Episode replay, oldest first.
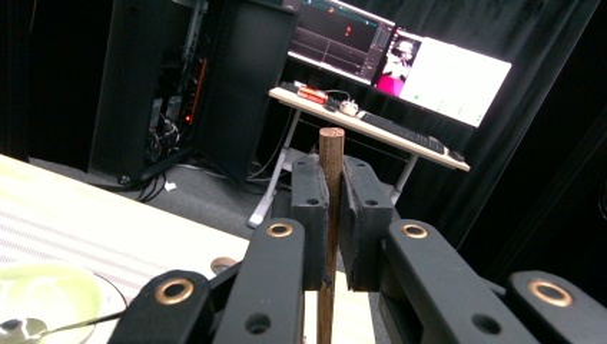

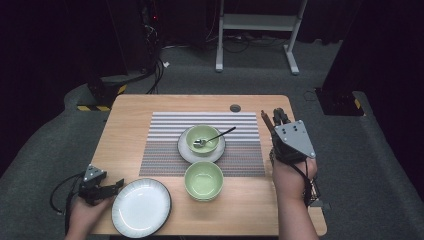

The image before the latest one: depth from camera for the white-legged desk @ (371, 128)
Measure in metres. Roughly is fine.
roughly 1.5 m
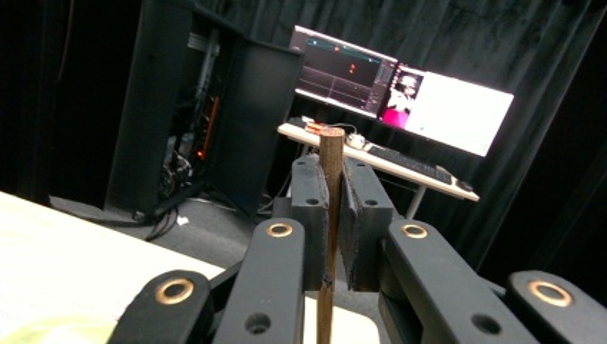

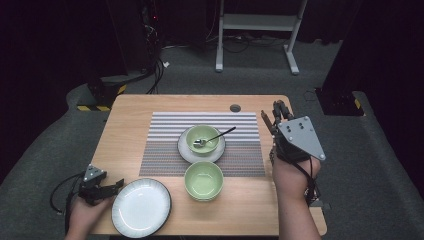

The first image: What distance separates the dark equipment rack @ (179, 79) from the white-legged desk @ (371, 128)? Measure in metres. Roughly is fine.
roughly 1.2 m
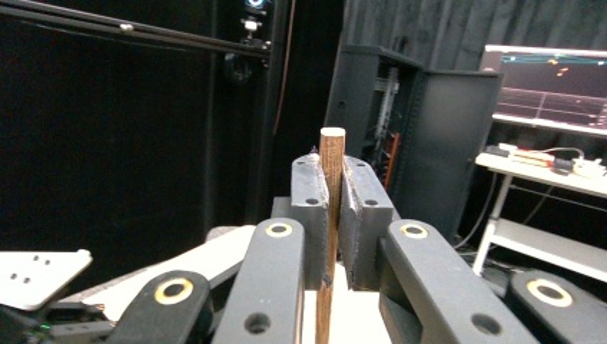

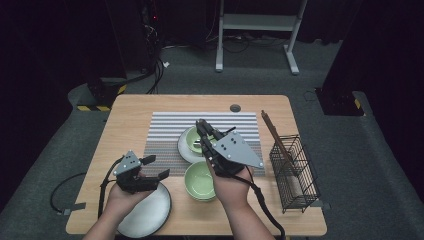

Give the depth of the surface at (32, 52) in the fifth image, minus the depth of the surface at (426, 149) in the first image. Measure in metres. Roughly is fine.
-0.6 m
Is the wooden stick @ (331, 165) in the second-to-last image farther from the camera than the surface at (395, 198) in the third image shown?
no
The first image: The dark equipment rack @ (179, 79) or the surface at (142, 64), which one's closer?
the surface at (142, 64)
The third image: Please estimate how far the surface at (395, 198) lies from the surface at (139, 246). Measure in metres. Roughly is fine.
roughly 1.7 m
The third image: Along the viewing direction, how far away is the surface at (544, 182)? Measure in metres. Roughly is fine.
roughly 1.1 m
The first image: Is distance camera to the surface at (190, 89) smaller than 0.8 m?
no
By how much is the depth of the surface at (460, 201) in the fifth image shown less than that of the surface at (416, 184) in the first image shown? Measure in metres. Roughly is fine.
0.6 m
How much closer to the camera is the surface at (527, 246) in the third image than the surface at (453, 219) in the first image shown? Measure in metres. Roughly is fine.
1.0 m
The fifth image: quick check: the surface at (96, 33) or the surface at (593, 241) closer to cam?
the surface at (96, 33)
